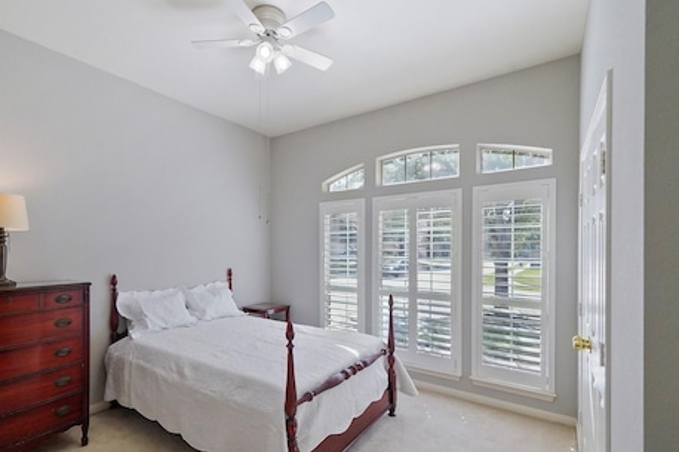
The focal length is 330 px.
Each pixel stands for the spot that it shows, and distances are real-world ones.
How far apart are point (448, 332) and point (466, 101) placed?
2.33 meters

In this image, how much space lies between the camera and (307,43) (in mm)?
2805

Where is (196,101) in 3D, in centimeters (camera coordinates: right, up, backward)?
(-165, 138, -378)

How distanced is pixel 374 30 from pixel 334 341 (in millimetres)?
2463

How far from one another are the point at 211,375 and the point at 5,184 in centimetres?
219

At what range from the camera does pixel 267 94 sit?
11.9 ft

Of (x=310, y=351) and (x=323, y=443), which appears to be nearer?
(x=323, y=443)

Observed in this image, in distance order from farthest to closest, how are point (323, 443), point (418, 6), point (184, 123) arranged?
point (184, 123) → point (418, 6) → point (323, 443)

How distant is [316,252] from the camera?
173 inches

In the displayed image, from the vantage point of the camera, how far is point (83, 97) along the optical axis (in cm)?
294

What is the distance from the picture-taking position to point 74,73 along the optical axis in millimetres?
2890

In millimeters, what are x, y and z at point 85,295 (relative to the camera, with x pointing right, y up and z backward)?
(-2004, -554, -2391)

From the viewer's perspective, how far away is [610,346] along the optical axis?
4.42 ft

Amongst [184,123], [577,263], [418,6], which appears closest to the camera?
[418,6]

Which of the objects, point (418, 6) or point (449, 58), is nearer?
point (418, 6)

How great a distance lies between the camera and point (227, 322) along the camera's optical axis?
3382 mm

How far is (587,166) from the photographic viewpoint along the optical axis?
225cm

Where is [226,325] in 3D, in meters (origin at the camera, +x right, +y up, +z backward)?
(-1.19, -1.04, -3.25)

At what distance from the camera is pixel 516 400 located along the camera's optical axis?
10.1 feet

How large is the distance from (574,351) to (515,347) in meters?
0.43

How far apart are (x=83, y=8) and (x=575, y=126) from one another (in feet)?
12.7

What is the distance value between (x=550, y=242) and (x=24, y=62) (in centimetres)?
461
